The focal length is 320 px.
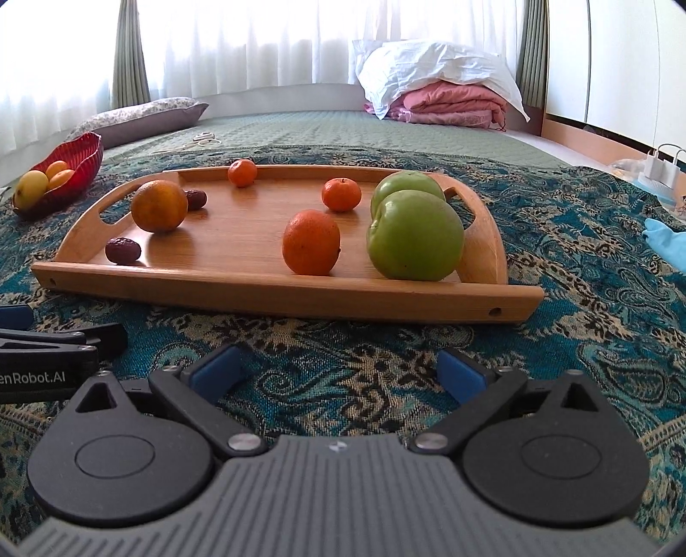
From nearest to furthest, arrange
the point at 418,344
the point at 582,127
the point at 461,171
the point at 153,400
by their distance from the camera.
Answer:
the point at 153,400 < the point at 418,344 < the point at 461,171 < the point at 582,127

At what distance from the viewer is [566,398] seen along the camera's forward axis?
2.61 inches

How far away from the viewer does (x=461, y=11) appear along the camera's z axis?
1.167 meters

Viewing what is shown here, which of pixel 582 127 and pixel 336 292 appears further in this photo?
pixel 582 127

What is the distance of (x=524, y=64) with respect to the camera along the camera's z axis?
1.225 m

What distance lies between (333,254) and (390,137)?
2.316 ft

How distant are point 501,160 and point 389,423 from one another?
69.4cm

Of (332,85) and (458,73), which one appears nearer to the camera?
(458,73)

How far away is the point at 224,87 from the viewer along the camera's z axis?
1.420 meters

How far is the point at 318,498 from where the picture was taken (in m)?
0.042

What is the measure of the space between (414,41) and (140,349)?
154.6cm

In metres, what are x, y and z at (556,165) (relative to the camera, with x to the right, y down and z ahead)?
(0.559, -0.275, 0.649)

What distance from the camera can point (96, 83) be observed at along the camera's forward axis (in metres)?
1.082

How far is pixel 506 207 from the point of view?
341mm

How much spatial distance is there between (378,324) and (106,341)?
0.499 ft

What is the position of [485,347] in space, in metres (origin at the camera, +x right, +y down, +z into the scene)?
(0.080, 0.041, 0.158)

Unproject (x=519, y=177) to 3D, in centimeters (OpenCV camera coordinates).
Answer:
(30.1, -15.9, 45.6)

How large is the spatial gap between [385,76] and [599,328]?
131.3cm

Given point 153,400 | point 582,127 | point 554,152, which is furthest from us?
point 582,127

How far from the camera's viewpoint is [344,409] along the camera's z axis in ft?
0.422

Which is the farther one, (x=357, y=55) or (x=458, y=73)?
(x=357, y=55)

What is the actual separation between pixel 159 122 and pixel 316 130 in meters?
0.762

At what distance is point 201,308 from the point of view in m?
0.177
